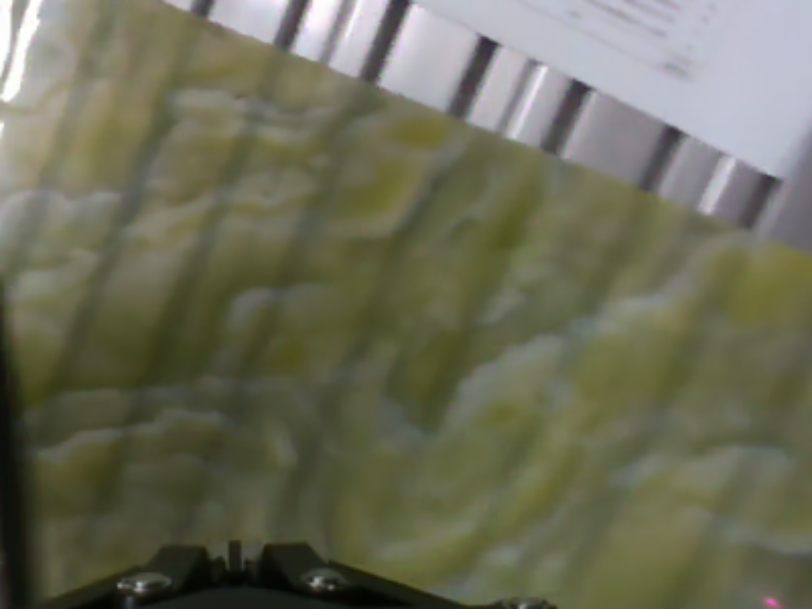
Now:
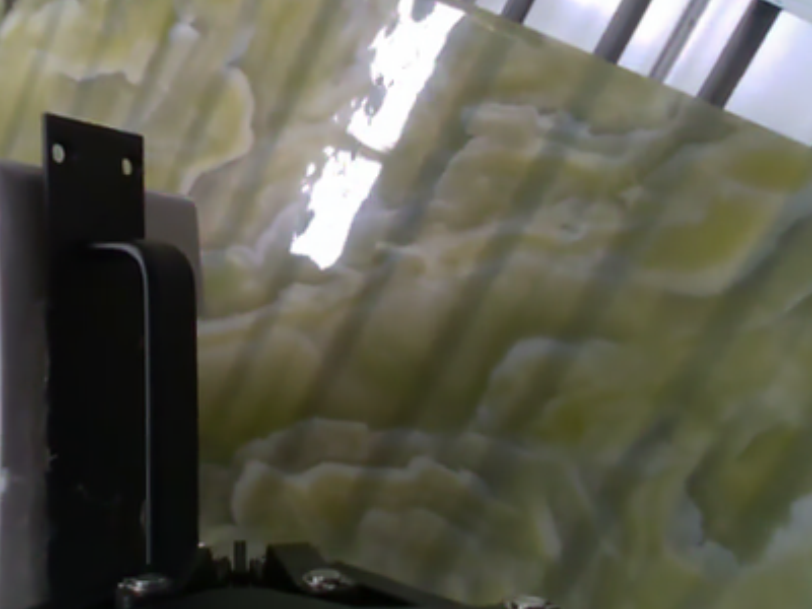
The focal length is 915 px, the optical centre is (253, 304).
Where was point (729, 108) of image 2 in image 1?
[382, 84]
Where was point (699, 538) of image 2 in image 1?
[396, 425]
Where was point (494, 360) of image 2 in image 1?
[223, 313]
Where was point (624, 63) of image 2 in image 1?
[296, 51]
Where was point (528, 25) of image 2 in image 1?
[213, 19]
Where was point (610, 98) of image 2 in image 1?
[287, 81]
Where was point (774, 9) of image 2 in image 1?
[406, 2]
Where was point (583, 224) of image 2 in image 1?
[280, 189]
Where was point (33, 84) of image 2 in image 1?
out of view
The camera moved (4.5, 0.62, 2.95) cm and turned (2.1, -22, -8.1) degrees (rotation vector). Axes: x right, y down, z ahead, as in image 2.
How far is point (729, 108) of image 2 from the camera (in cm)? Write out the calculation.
Same point in image 1: (382, 84)
Lens distortion: small
With the camera's turn undone = (382, 84) rotated by (-2.1, 22, 8.1) degrees = (812, 140)
Shift in x = 812 - 729 = 83 px
Pixels from centre = 812 - 253 = 559 px
Depth = (focal length · move right - pixels from centre · move ahead) / shift = (915 · 4.5 - 559 · 2.95) / 83 = (4117.5 - 1649.05) / 83 = 2468.45 / 83 = 29.7 cm
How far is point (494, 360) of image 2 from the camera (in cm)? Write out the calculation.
Same point in image 1: (223, 313)
Lens distortion: small
With the camera's turn undone = (223, 313) rotated by (-2.1, 22, 8.1) degrees = (584, 370)
Shift in x = 584 - 494 = 90 px
Pixels from centre = 584 - 253 = 331 px
Depth = (focal length · move right - pixels from centre · move ahead) / shift = (915 · 4.5 - 331 · 2.95) / 90 = (4117.5 - 976.45) / 90 = 3141.05 / 90 = 34.9 cm
